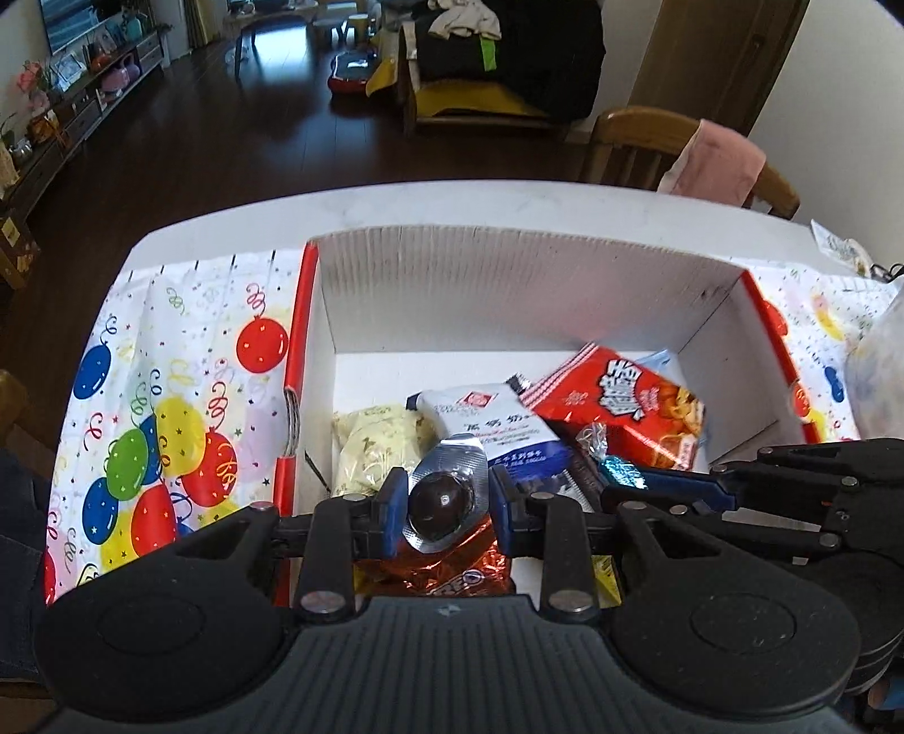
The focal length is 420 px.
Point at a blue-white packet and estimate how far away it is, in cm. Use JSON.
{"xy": [516, 439], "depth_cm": 20.6}
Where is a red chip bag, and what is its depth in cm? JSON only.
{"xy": [654, 419], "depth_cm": 21.5}
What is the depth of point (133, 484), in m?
0.224
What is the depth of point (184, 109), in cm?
192.1
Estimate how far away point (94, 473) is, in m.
0.223
